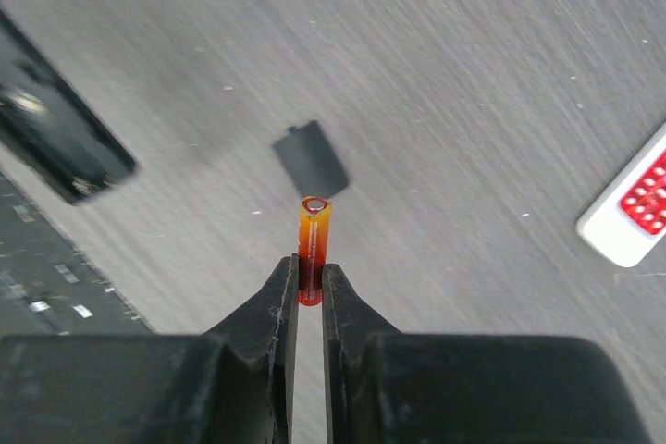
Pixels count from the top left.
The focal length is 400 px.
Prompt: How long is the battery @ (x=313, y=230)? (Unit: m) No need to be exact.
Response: ~0.04 m

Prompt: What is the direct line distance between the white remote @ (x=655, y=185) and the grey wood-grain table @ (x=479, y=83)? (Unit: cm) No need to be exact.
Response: ~15 cm

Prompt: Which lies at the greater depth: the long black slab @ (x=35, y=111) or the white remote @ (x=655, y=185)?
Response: the white remote

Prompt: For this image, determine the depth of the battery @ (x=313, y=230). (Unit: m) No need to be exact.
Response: ~0.13 m

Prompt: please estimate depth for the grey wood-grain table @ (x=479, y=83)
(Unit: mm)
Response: ~300 mm

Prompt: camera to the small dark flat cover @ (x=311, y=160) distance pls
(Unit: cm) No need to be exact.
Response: ~30 cm

